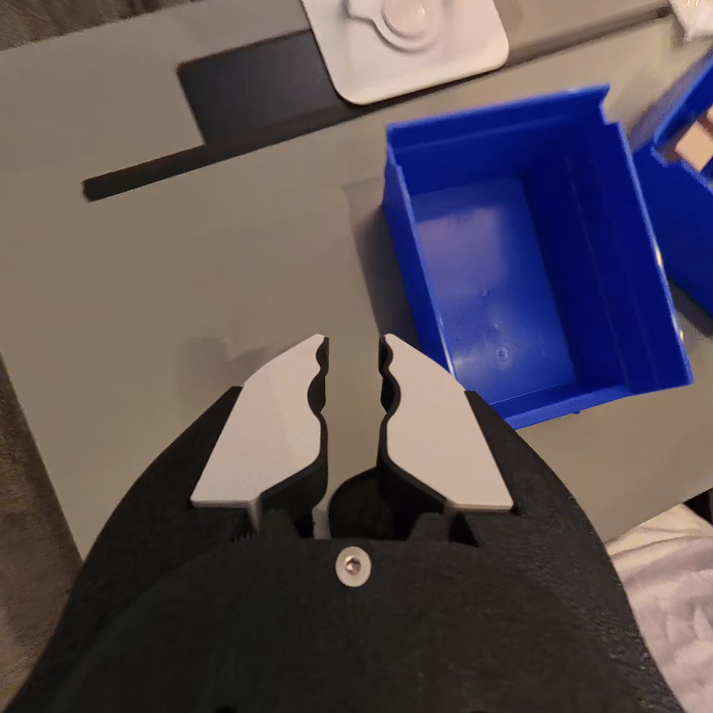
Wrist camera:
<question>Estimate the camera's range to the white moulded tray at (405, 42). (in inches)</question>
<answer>Maybe 13.9 inches.</answer>
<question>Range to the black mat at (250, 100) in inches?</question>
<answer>I'd estimate 13.4 inches.</answer>
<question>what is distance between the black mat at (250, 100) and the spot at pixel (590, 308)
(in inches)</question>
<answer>17.6 inches or so.</answer>
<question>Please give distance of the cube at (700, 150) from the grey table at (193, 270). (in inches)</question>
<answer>It's about 23.4 inches.</answer>
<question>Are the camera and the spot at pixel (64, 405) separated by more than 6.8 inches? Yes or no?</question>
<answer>yes</answer>
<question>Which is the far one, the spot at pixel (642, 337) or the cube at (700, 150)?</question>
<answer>The cube at (700, 150) is further away.</answer>
